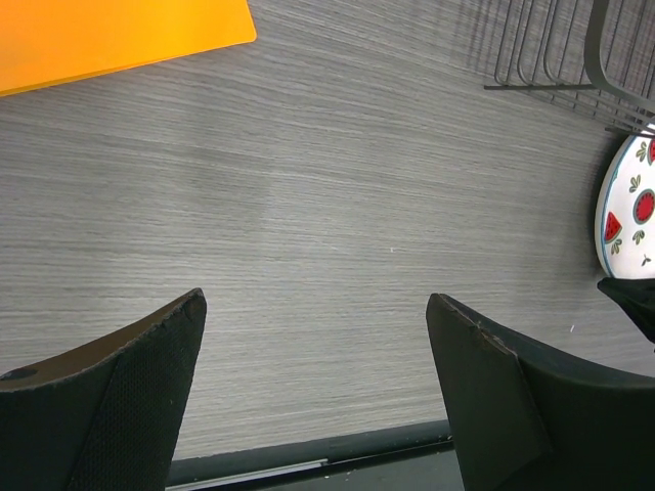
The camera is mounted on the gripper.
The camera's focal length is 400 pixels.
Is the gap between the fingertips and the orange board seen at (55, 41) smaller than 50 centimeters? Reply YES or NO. YES.
